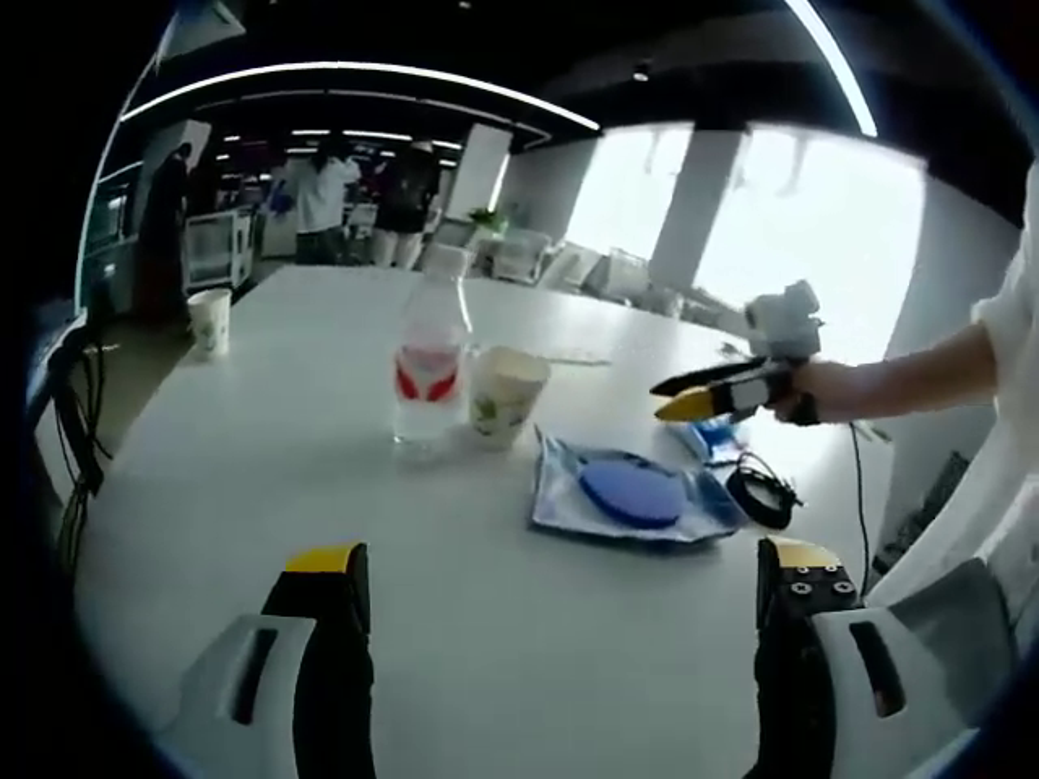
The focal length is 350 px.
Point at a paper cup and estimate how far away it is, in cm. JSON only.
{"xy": [510, 377], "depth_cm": 28.8}
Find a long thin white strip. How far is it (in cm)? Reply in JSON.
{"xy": [546, 106], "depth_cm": 309.5}
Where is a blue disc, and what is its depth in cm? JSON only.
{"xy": [637, 495], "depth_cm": 30.1}
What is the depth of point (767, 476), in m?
0.40
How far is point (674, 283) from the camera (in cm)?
290.5
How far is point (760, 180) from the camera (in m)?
2.04
